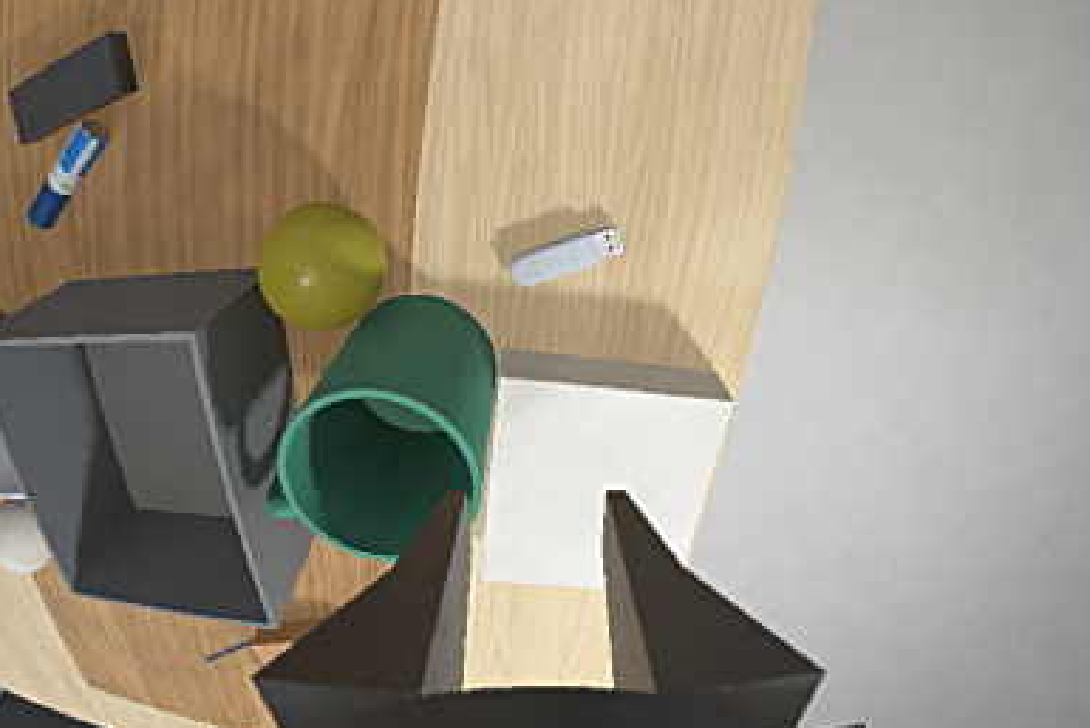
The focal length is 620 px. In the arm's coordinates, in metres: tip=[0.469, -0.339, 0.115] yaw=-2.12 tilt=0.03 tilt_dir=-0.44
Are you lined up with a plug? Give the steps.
Plug: at (564, 256)
Spot straight below the gripper: (535, 283)
Error right in the picture: about 0.014 m
Error up in the picture: about 0.016 m
Picture right, in the arm's axes = (cos(yaw), sin(yaw)) = (cos(-2.12), sin(-2.12)) = (-0.522, -0.853)
Picture up, in the arm's axes = (-sin(yaw), cos(yaw)) = (0.853, -0.522)
Move = error right * picture right + error up * picture up = 0.014 * (-0.522, -0.853) + 0.016 * (0.853, -0.522) = (0.006, -0.020) m
Goal = tip + move = (0.469, -0.339) + (0.006, -0.020) = (0.475, -0.359) m
Distance to move = sqrt(0.006^2 + (-0.020)^2) = 0.021 m
Lined up (within 0.02 m)? 0.021 >= 0.02, so no
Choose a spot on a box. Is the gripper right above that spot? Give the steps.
Box: at (593, 448)
Spot straight below the gripper: (535, 283)
Error right in the picture: about 0.027 m
Error up in the picture: about -0.070 m
Picture right, in the arm's axes = (cos(yaw), sin(yaw)) = (cos(-2.12), sin(-2.12)) = (-0.522, -0.853)
Picture up, in the arm's axes = (-sin(yaw), cos(yaw)) = (0.853, -0.522)
Move = error right * picture right + error up * picture up = 0.027 * (-0.522, -0.853) + (-0.070) * (0.853, -0.522) = (-0.074, 0.014) m
Goal = tip + move = (0.469, -0.339) + (-0.074, 0.014) = (0.395, -0.325) m
Distance to move = sqrt((-0.074)^2 + 0.014^2) = 0.075 m
Lined up (within 0.02 m)? 0.075 >= 0.02, so no
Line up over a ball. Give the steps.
Ball: at (321, 264)
Spot straight below the gripper: (535, 283)
Error right in the picture: about -0.082 m
Error up in the picture: about 0.027 m
Picture right, in the arm's axes = (cos(yaw), sin(yaw)) = (cos(-2.12), sin(-2.12)) = (-0.522, -0.853)
Picture up, in the arm's axes = (-sin(yaw), cos(yaw)) = (0.853, -0.522)
Move = error right * picture right + error up * picture up = -0.082 * (-0.522, -0.853) + 0.027 * (0.853, -0.522) = (0.066, 0.056) m
Goal = tip + move = (0.469, -0.339) + (0.066, 0.056) = (0.535, -0.283) m
Distance to move = sqrt(0.066^2 + 0.056^2) = 0.087 m
Lined up before moving (within 0.02 m)? 0.087 >= 0.02, so no
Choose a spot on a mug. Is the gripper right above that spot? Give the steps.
Mug: at (386, 448)
Spot straight below the gripper: (535, 283)
Error right in the picture: about -0.074 m
Error up in the picture: about -0.073 m
Picture right, in the arm's axes = (cos(yaw), sin(yaw)) = (cos(-2.12), sin(-2.12)) = (-0.522, -0.853)
Picture up, in the arm's axes = (-sin(yaw), cos(yaw)) = (0.853, -0.522)
Move = error right * picture right + error up * picture up = -0.074 * (-0.522, -0.853) + (-0.073) * (0.853, -0.522) = (-0.024, 0.101) m
Goal = tip + move = (0.469, -0.339) + (-0.024, 0.101) = (0.445, -0.238) m
Distance to move = sqrt((-0.024)^2 + 0.101^2) = 0.104 m
Lined up (within 0.02 m)? 0.104 >= 0.02, so no
